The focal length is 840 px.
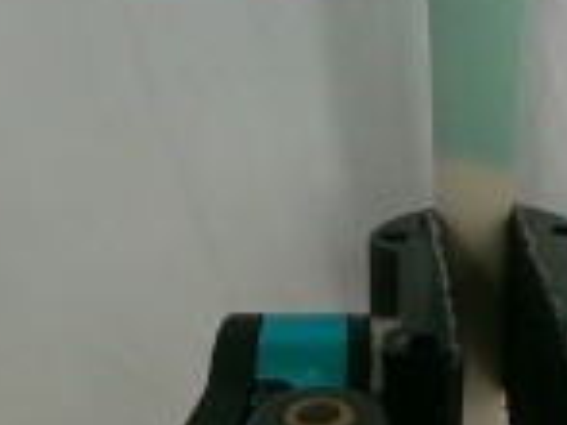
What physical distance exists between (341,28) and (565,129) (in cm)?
3.2

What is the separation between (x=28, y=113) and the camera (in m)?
0.120

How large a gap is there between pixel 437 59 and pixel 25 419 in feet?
0.269

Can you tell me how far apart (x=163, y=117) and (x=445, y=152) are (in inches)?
1.66

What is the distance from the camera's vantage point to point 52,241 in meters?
0.123

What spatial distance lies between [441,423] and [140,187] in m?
0.062

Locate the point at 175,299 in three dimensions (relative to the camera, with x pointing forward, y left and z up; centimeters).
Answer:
(12.2, 1.5, -1.2)

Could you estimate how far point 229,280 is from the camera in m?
0.120

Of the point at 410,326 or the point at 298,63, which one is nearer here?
the point at 410,326

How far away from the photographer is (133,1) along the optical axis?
0.115 metres

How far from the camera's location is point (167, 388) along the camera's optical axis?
0.124 meters

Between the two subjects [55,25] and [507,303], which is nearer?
[507,303]

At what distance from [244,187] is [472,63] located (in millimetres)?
39

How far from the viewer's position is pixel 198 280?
0.395 feet

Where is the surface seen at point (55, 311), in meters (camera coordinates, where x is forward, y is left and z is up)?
(0.125, 0.032, -0.014)

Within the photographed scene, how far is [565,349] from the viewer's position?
0.231 ft

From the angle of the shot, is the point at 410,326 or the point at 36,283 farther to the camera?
the point at 36,283

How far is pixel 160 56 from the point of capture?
11.5 cm

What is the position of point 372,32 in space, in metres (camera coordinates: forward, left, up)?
(0.110, -0.012, 0.023)

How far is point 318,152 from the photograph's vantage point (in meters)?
0.114
